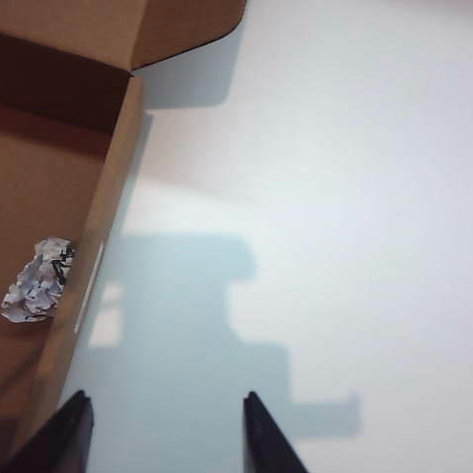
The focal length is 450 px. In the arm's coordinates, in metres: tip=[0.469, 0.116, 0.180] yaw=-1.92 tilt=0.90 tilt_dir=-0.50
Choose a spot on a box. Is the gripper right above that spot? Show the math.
Box: pixel (16, 94)
Spot straight below the gripper: (143, 398)
Offset right in the picture: about -0.081 m
Offset up in the picture: about 0.156 m
Picture right, in the arm's axes = (cos(yaw), sin(yaw)) = (cos(-1.92), sin(-1.92)) = (-0.342, -0.940)
Picture up, in the arm's axes = (-sin(yaw), cos(yaw)) = (0.940, -0.342)
Move = offset right * picture right + offset up * picture up = -0.081 * (-0.342, -0.940) + 0.156 * (0.940, -0.342) = (0.174, 0.023) m
Target = tip + move = (0.469, 0.116) + (0.174, 0.023) = (0.643, 0.139) m
Length of the move = sqrt(0.174^2 + 0.023^2) = 0.176 m
Lined up (within 0.02 m)? 0.176 >= 0.02, so no
